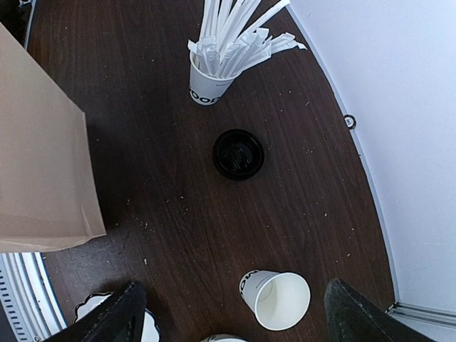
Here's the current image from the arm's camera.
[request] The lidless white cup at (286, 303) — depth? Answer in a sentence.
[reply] From the look of it, the lidless white cup at (286, 303) is 30.9 cm from the camera.
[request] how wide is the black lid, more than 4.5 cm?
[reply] yep
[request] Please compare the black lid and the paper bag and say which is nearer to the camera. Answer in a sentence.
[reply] In the comparison between the black lid and the paper bag, the closer to the camera is the paper bag.
